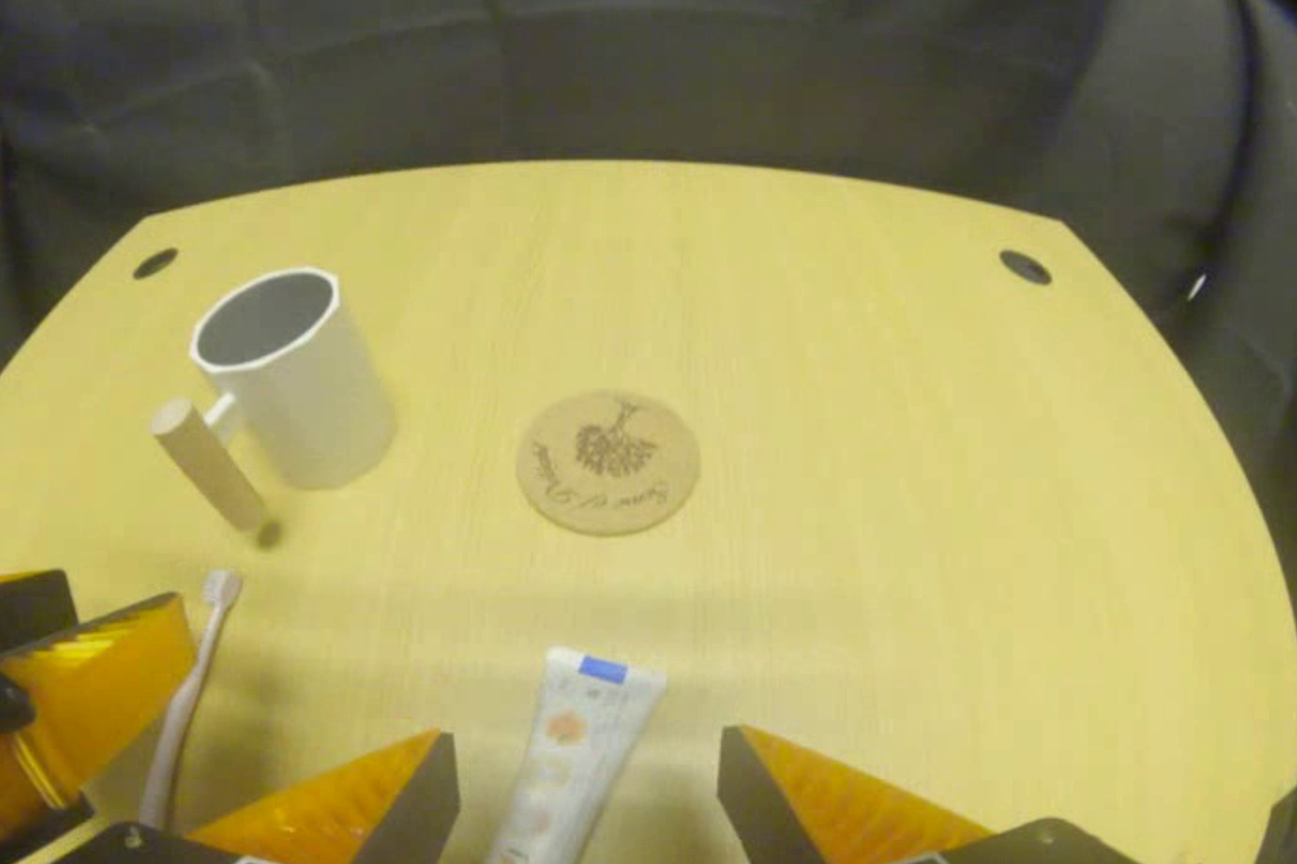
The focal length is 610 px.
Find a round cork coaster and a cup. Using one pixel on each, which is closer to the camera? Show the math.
Round cork coaster: pixel (612, 456), depth ≈ 31.5 cm
Cup: pixel (294, 319), depth ≈ 27.1 cm
Compare the depths: 27.1 < 31.5
Answer: cup
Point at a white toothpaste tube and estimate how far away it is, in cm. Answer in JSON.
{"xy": [595, 691], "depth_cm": 22.1}
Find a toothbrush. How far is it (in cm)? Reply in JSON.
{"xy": [219, 592], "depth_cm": 25.6}
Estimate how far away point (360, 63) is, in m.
0.48
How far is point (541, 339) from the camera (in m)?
0.38
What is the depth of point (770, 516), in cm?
29.0
